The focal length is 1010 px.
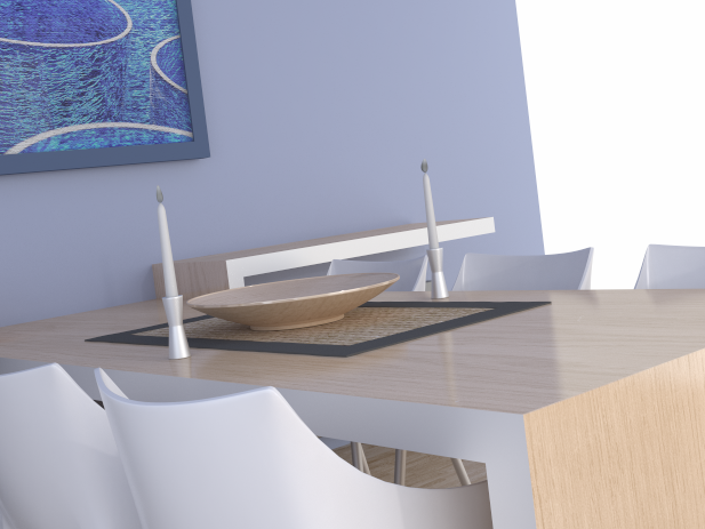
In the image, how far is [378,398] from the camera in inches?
55.3

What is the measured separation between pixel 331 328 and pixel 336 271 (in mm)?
1172

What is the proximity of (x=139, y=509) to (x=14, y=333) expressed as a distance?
167 cm

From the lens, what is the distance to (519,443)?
1.22m

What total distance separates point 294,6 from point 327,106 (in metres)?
0.42

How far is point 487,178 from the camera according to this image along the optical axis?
473cm

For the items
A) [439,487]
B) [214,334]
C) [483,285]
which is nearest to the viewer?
[214,334]

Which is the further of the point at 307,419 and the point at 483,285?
the point at 483,285

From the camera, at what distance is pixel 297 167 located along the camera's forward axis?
13.1ft

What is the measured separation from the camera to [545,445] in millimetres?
1238

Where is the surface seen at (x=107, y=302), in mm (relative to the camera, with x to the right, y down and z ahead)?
(-830, 128, 3423)

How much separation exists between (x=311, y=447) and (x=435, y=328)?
0.81m

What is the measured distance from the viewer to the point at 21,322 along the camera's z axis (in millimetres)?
3220

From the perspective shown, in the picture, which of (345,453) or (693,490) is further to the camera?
(345,453)

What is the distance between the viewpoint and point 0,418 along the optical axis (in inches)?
66.6

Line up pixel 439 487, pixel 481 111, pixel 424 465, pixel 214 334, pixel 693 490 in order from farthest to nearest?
1. pixel 481 111
2. pixel 424 465
3. pixel 439 487
4. pixel 214 334
5. pixel 693 490

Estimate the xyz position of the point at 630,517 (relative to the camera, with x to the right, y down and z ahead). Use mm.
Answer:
(363, 330, 1349)

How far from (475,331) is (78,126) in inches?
74.1

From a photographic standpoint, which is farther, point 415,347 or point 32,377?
point 415,347

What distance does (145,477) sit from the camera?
1.34 m

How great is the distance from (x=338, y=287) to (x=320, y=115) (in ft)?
5.56

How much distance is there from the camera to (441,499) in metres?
1.35

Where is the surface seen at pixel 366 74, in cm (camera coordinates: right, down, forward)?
(6, -80, 424)
